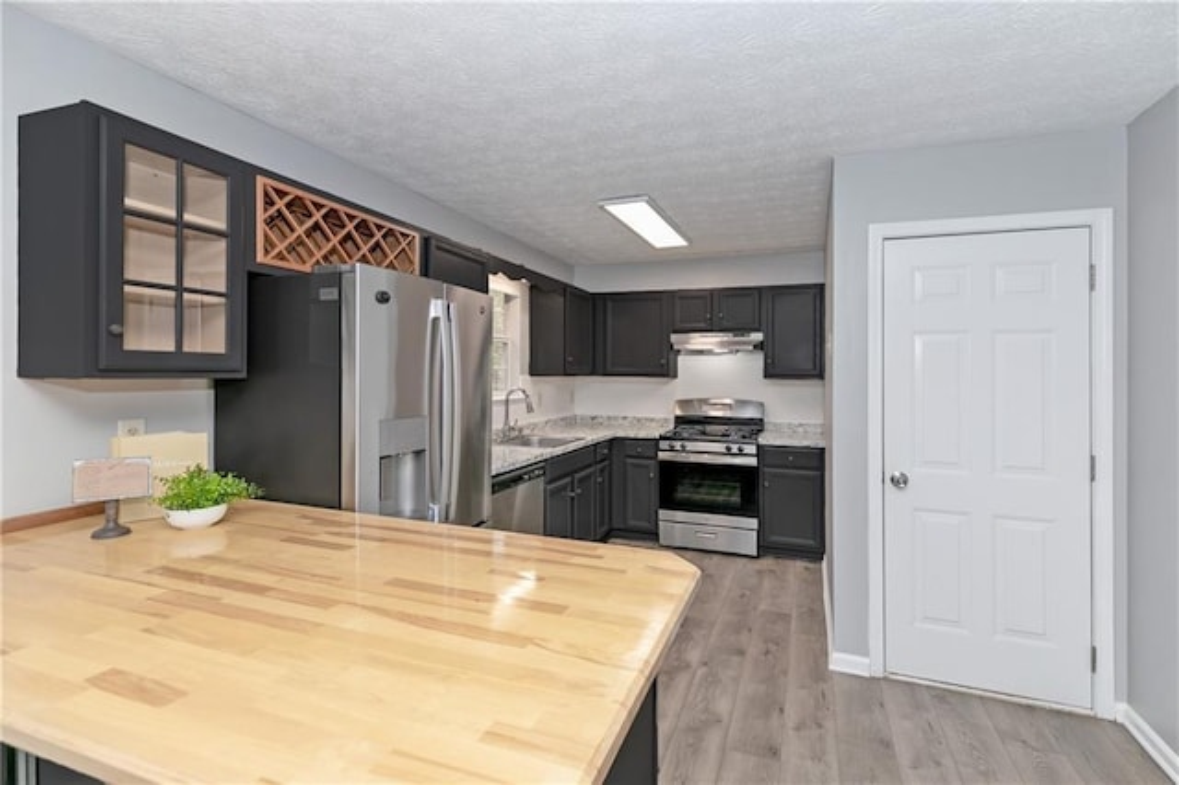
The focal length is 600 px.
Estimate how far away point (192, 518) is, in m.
1.854
